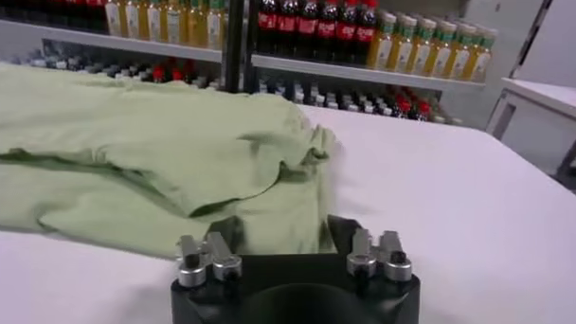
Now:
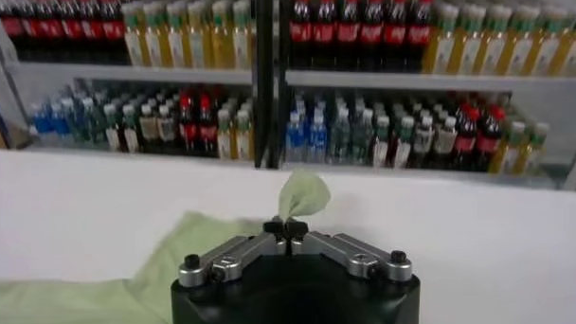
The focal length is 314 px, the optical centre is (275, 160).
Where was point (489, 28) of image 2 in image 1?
[419, 36]
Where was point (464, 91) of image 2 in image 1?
[402, 89]
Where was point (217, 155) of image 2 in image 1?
hidden
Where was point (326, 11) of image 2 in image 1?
[290, 6]
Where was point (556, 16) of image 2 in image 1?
[468, 32]
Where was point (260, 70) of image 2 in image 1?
[229, 51]
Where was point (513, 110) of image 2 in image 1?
[439, 109]
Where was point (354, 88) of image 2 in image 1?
[310, 75]
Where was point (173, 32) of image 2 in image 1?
[152, 7]
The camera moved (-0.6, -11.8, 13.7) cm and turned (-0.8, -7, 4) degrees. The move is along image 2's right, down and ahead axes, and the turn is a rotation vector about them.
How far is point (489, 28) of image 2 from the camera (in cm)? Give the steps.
Same point in image 1: (419, 36)
Lens distortion: small
Without the rotation = (419, 36) rotated by (0.8, 7, -4) degrees = (459, 11)
Disparity in x = 459 - 489 = -30 px
Pixels from centre = 459 - 275 = 184 px
Depth = (focal length * move right - pixels from centre * move ahead) / disparity = (314 * (-0.6) - 184 * 13.7) / (-30) = (-188.4 - 2520.8) / (-30) = -2709.2 / (-30) = 90.3 cm
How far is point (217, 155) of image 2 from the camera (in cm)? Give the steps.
Same point in image 1: hidden, so can't triangulate
Depth by eye ≈ 117.4 cm
